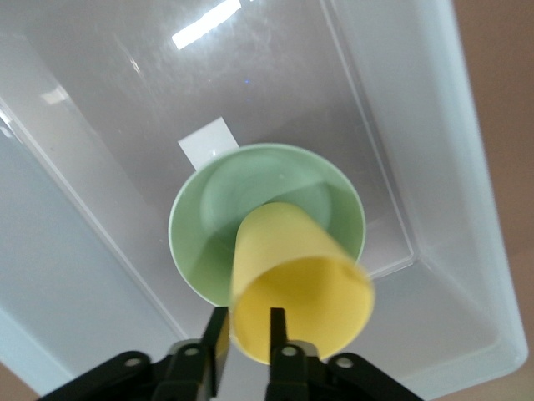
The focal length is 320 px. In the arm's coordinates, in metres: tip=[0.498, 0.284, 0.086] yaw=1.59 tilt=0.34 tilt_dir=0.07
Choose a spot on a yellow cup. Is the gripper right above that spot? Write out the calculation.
Yellow cup: pixel (292, 267)
Spot straight below the gripper: (249, 326)
Offset right in the picture ≈ 0.027 m
Offset up in the picture ≈ -0.006 m (measured parallel to the ground, though from here the point appears above the landing spot)
Picture right, in the arm's axes = (cos(yaw), sin(yaw)) = (cos(1.59), sin(1.59)) = (-0.019, 1.000)
Picture up, in the arm's axes = (-sin(yaw), cos(yaw)) = (-1.000, -0.019)
Move = offset right × picture right + offset up × picture up = 0.027 × (-0.019, 1.000) + (-0.006) × (-1.000, -0.019) = (0.005, 0.027) m
New position = tip + move = (0.498, 0.284) + (0.005, 0.027) = (0.503, 0.311) m
Distance to move = √(0.005² + 0.027²) = 0.027 m
Lined up (within 0.02 m)? 0.027 ≥ 0.02, so no
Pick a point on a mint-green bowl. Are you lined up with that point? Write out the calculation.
Mint-green bowl: pixel (253, 175)
Spot straight below the gripper: (249, 326)
Offset right in the picture ≈ 0.002 m
Offset up in the picture ≈ 0.048 m
Picture right, in the arm's axes = (cos(yaw), sin(yaw)) = (cos(1.59), sin(1.59)) = (-0.019, 1.000)
Picture up, in the arm's axes = (-sin(yaw), cos(yaw)) = (-1.000, -0.019)
Move = offset right × picture right + offset up × picture up = 0.002 × (-0.019, 1.000) + 0.048 × (-1.000, -0.019) = (-0.048, 0.001) m
New position = tip + move = (0.498, 0.284) + (-0.048, 0.001) = (0.450, 0.285) m
Distance to move = √((-0.048)² + 0.001²) = 0.048 m
Lined up (within 0.02 m)? 0.048 ≥ 0.02, so no
